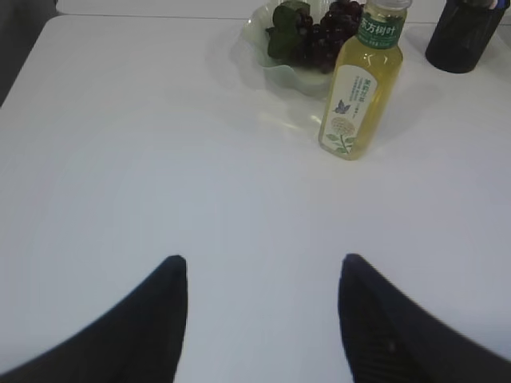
lateral correction for the bottle seen at (368, 65): right
the bottle seen at (368, 65) depth: 37.4 cm
Gripper-view vertical move to the bottle seen at (368, 65): up
